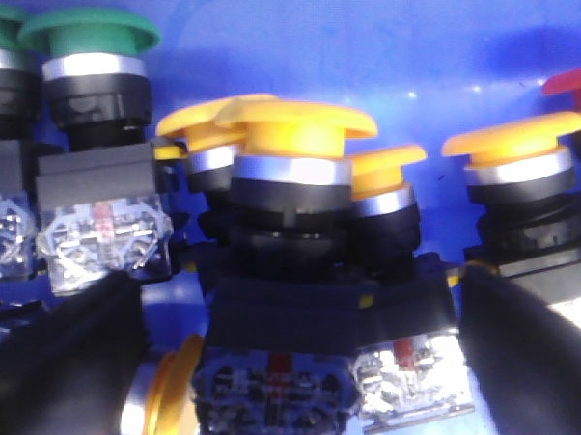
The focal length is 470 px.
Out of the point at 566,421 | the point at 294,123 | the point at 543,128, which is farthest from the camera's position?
the point at 543,128

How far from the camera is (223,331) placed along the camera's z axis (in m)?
0.101

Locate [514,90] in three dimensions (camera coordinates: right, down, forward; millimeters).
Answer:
(73, -42, 154)

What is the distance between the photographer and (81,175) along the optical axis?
0.415 feet

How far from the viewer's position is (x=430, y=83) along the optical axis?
154 millimetres

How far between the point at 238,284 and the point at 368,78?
0.088 metres

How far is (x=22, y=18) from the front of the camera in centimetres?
12.5

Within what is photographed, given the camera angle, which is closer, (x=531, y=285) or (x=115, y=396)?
(x=115, y=396)

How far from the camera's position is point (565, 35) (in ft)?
0.495

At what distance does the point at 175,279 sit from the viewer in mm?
155

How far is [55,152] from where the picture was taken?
0.134 metres

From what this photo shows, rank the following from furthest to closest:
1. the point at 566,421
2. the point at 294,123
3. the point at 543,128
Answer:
the point at 543,128
the point at 294,123
the point at 566,421

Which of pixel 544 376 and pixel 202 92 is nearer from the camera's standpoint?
pixel 544 376

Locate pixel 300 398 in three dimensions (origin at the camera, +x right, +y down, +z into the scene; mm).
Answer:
(2, 37, 100)

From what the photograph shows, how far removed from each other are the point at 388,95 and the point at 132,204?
0.287 feet

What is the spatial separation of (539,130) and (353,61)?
6.1 cm

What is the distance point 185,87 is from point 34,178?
5.3cm

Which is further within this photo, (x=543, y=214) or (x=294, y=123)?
(x=543, y=214)

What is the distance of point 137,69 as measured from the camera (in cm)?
12.8

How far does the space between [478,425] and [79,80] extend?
0.157 m

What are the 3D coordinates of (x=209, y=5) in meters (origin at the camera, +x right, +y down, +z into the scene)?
(-0.026, -0.069, 0.152)

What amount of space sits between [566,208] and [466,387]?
0.054m

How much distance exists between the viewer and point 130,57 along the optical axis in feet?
0.417
